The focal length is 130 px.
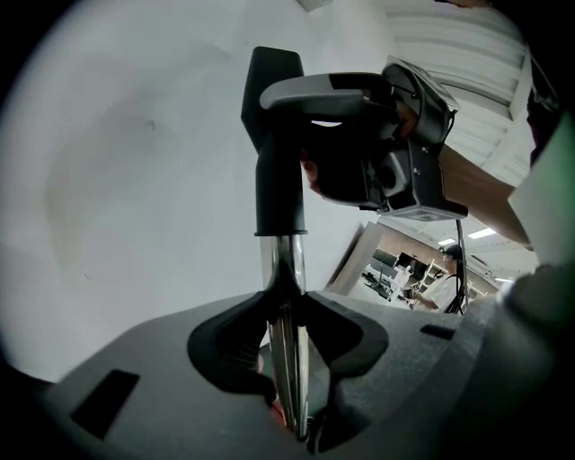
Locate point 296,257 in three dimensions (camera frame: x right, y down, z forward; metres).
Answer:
(0.006, 0.022, 0.103)

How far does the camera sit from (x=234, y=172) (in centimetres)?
20.5

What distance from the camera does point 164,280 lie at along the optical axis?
0.182m

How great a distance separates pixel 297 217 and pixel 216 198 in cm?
16.3

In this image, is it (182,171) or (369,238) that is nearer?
(182,171)

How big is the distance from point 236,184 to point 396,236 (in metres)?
7.147

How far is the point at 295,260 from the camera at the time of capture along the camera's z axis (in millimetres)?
102

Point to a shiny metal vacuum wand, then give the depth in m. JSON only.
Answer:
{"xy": [285, 296], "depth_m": 0.099}

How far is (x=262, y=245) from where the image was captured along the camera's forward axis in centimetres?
10.4

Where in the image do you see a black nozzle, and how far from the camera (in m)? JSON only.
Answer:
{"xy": [276, 154], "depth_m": 0.103}

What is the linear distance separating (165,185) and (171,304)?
23.2 centimetres

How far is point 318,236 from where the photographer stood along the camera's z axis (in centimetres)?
52.2

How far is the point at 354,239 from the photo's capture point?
3.023ft

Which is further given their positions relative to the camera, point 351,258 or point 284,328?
point 351,258

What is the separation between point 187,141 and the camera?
0.138 meters

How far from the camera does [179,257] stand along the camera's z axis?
7.53 inches

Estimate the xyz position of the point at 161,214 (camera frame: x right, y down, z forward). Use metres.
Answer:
(-0.179, -0.021, 0.151)

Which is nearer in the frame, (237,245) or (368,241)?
(237,245)

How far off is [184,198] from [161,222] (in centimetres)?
5.0
